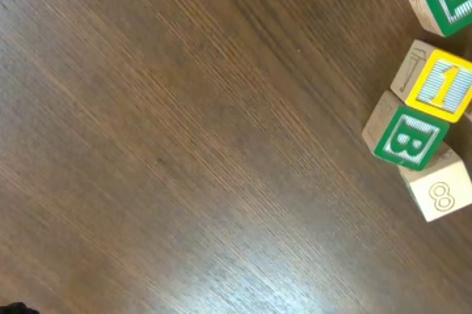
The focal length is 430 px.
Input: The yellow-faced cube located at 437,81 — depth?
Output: approx. 20.8 cm
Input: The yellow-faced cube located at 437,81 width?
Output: approx. 3.8 cm
